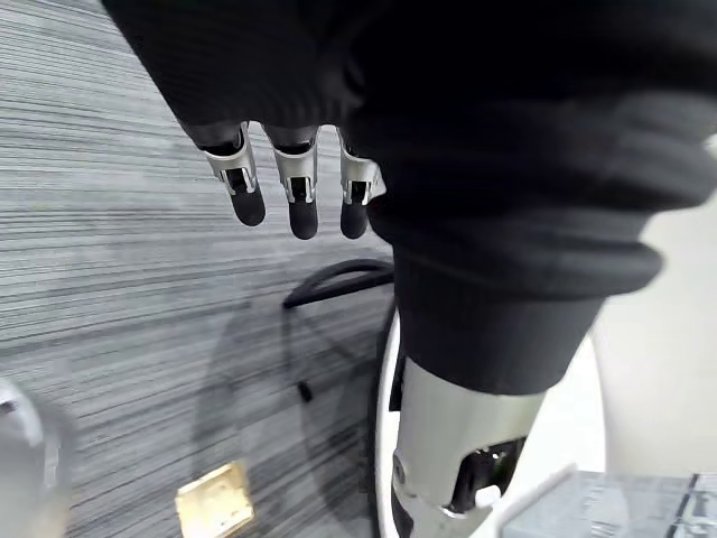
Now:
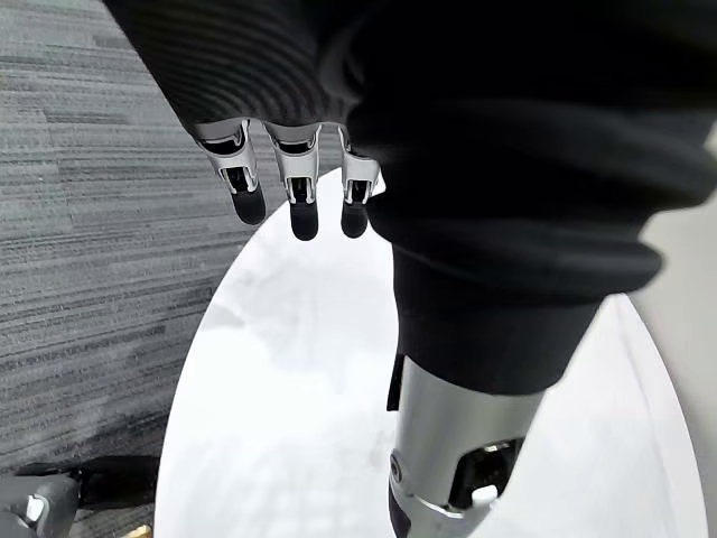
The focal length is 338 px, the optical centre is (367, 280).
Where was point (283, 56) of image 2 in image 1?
on the gripper
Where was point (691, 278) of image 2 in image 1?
hidden
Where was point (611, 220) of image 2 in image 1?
on the gripper
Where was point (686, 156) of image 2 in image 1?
on the gripper
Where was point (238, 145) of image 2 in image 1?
on the gripper
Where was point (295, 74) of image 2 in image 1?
on the gripper
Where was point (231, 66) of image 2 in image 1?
on the gripper
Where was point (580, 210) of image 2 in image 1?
on the gripper
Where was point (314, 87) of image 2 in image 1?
on the gripper
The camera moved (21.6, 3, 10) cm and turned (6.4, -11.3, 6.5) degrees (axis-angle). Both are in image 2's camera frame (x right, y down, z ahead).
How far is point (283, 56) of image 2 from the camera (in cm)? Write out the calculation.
Match in image 1: it moves with the camera, so can't triangulate
Depth by eye ~ 6.3 cm
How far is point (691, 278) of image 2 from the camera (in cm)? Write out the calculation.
Match in image 1: hidden, so can't triangulate
Depth by eye ~ 55.1 cm
